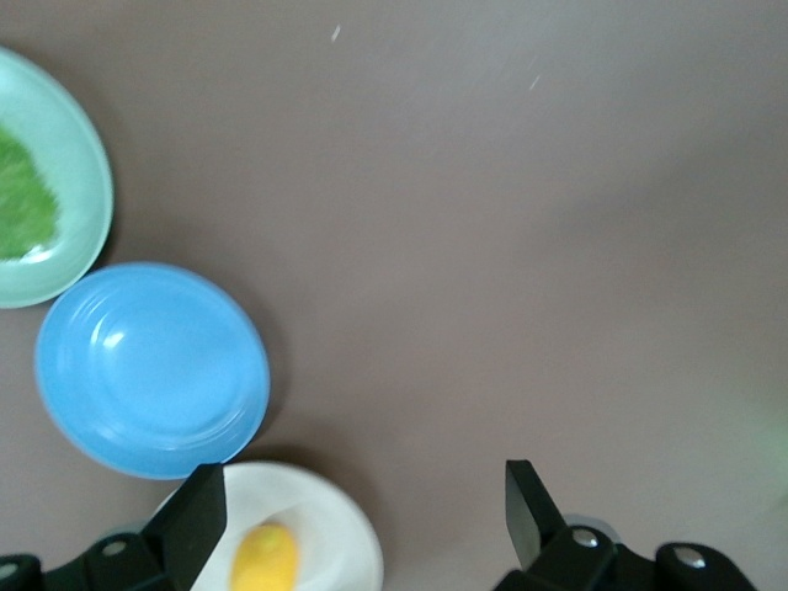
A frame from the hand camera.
Which edge of the photo, left or right, is the lemon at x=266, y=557 nearer to?
1: right
2: left
-> 2
Is the gripper's left side, from the camera's view, the side facing the lemon?
1: no
2: yes
-> 2
If the blue plate at x=152, y=366 were slid sideways to the nearer side edge of the photo, which edge would it reach, left or right?
1: right
2: left
-> 2
